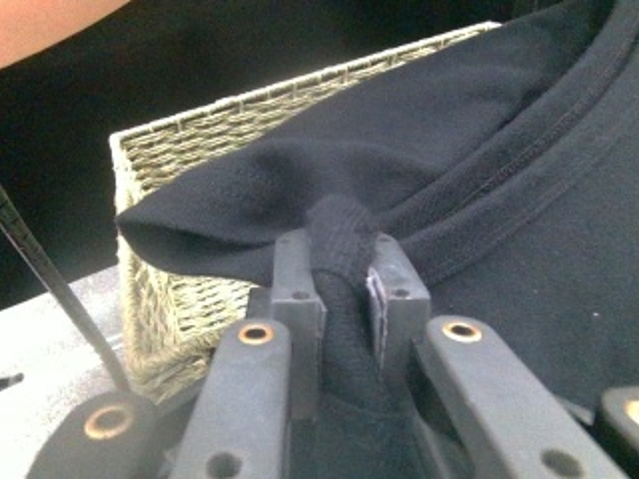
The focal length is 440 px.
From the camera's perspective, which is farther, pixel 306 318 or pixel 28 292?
pixel 28 292

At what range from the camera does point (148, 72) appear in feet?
3.273

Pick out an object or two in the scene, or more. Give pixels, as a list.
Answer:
- black garment (350, 226)

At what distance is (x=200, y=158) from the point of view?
1.263 feet

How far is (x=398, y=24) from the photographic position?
1.154 metres

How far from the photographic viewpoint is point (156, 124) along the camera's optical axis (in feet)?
1.172

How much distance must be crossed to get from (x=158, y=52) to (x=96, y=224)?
515 millimetres

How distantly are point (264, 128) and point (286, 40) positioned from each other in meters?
0.782

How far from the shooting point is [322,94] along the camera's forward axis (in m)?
0.404

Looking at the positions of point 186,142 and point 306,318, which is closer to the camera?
point 306,318

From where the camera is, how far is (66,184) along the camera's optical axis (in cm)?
109.1

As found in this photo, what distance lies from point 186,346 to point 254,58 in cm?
103.6

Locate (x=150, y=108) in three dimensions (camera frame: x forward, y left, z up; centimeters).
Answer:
(105.1, 42.0, 32.5)

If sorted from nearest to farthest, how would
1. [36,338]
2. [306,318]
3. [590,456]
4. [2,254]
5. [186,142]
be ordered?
[590,456]
[306,318]
[186,142]
[2,254]
[36,338]

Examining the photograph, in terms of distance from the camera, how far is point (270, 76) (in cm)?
111.2

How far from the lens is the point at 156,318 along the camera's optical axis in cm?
22.2

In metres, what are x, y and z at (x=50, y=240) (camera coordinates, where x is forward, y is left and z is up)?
(1.174, 0.758, -0.003)

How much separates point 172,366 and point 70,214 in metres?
1.174
